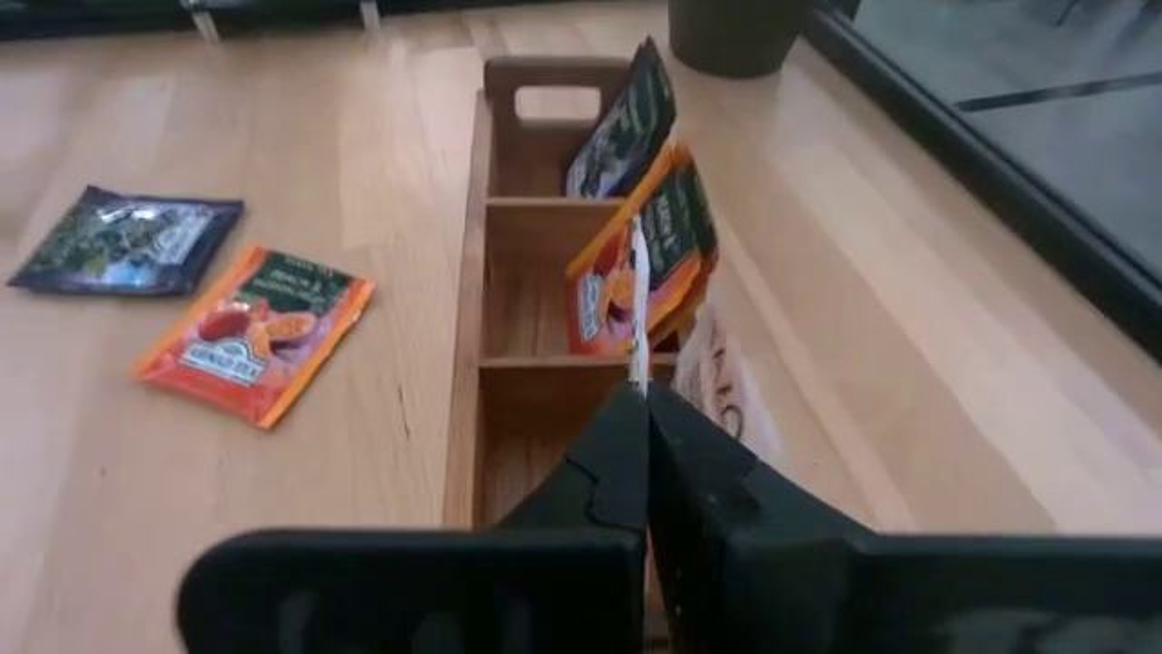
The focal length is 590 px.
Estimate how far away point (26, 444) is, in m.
0.208
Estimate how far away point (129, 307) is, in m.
0.249
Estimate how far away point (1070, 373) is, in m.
0.252
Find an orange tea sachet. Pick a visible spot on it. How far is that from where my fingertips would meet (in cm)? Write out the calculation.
Where the fingertips would meet: pixel (636, 425), depth ≈ 10.9 cm
Orange tea sachet: pixel (240, 355), depth ≈ 23.2 cm
Ahead = object depth − fingertip depth = 23.2 − 10.9 = 12.3 cm
Right of the fingertips ≈ -14.4 cm
Down from the fingertips ≈ -0.6 cm
Total distance = √(ahead² + right² + down²) = √(12.3² + (-14.4)² + (-0.6)²) = 18.9 cm
